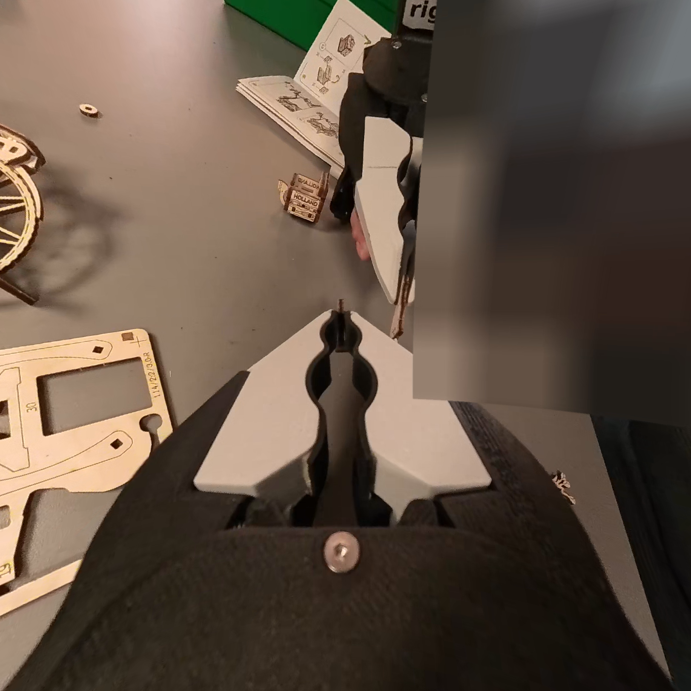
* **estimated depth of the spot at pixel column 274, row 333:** 17.8 centimeters
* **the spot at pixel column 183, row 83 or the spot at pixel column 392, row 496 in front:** the spot at pixel column 392, row 496
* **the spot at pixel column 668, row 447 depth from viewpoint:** 26.1 centimeters
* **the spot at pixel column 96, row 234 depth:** 16.3 centimeters
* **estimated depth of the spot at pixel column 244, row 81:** 27.9 centimeters
